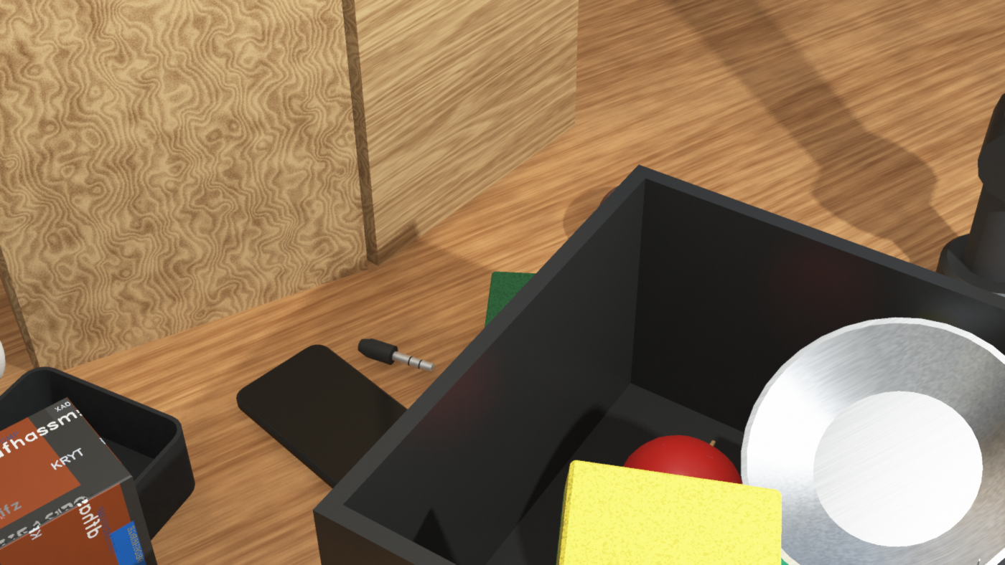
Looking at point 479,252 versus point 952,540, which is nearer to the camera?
point 952,540

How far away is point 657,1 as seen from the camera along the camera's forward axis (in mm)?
1275

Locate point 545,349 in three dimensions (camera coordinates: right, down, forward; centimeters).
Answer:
(2.3, 3.6, 76.4)

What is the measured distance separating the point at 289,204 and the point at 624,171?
28.3 cm

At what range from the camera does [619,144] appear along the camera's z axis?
3.646ft

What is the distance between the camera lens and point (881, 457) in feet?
2.229

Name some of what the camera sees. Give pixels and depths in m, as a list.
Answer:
- plate (885, 447): 0.681 m

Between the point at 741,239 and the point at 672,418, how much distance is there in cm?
15.2

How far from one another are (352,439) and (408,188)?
20.2cm

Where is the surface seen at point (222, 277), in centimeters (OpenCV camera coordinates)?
(-18.8, -0.4, 94.4)

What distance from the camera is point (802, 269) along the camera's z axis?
774 millimetres

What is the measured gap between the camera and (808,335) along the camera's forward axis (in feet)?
2.625

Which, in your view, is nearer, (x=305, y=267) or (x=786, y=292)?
(x=786, y=292)

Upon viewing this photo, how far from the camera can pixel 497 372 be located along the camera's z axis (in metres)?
0.719

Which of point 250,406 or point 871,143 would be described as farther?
point 871,143

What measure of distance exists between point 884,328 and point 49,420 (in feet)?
1.351

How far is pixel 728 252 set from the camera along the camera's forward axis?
0.798 meters

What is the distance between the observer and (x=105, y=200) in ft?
2.836
